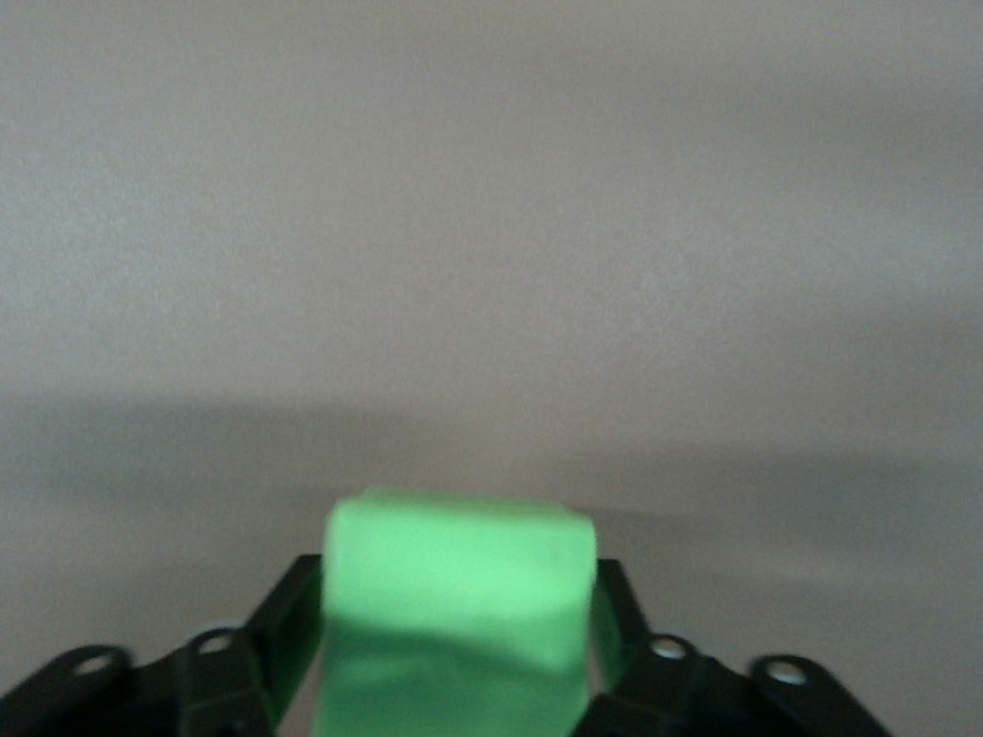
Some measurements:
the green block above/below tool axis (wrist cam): up 1.5cm
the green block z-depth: 13.4cm
